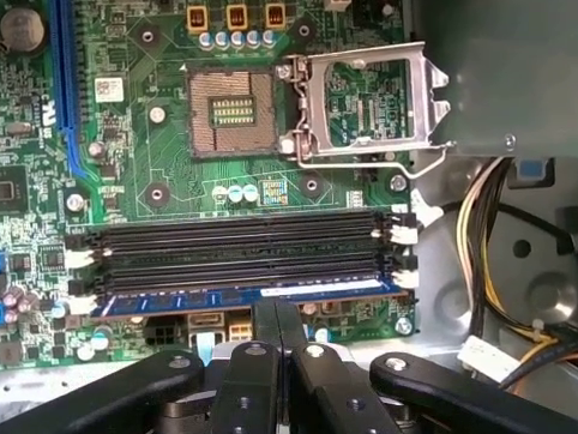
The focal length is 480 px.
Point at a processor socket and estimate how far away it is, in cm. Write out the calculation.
Location: (232, 112)
Endpoints: (231, 71), (234, 155)
Span in pixels = √((234 − 231)² + (155 − 71)²) = 84 px
True span ≈ 4.0 cm
Depth = focal length × true span / span in pixels = 480 × 4.0 / 84 = 22.9 cm
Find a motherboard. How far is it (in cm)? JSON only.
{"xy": [146, 154], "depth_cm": 22.8}
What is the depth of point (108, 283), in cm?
22.1
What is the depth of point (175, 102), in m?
0.23
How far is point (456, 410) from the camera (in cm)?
9.2
